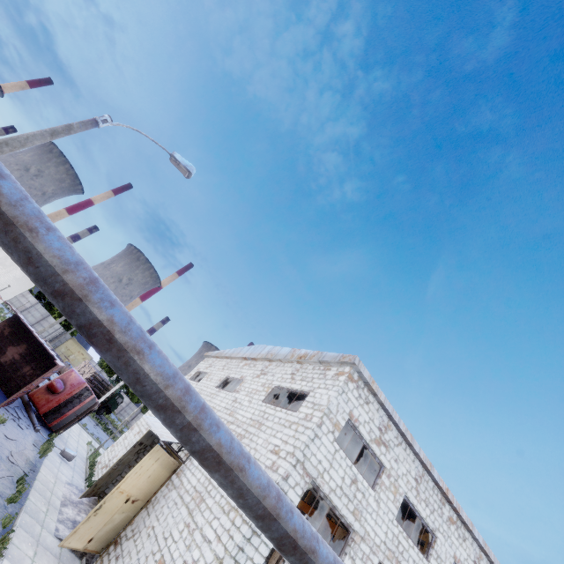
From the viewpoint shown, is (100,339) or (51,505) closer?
(100,339)

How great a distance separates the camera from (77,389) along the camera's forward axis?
62.7ft

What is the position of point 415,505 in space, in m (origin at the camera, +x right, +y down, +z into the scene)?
(5.70, 9.53, 12.03)

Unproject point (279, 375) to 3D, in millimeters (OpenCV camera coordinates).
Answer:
(-116, 4932, 14820)

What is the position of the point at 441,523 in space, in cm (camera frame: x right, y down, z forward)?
(722, 1088, 1273)

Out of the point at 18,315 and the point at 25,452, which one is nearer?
the point at 25,452

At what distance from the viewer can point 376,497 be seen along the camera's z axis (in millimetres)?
10961

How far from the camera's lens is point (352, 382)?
1144cm

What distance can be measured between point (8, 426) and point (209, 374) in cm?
1116

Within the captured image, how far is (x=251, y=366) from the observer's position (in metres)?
18.2

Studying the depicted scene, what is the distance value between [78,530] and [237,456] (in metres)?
10.5

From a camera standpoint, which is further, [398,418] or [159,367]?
[398,418]

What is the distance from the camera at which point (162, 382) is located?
3.68m

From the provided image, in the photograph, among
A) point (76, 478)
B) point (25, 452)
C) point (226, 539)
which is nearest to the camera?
point (226, 539)

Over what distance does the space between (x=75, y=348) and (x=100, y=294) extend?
67366 mm

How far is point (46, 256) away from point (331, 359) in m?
11.1

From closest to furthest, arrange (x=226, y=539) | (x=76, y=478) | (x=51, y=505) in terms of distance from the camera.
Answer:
(x=226, y=539) → (x=51, y=505) → (x=76, y=478)

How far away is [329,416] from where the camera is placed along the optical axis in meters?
10.5

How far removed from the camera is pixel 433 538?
12.4m

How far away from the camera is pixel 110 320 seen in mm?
3500

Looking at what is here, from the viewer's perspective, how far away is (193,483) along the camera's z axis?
11.5 metres

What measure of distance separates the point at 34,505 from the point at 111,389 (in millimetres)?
33317

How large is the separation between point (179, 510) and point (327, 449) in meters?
6.05
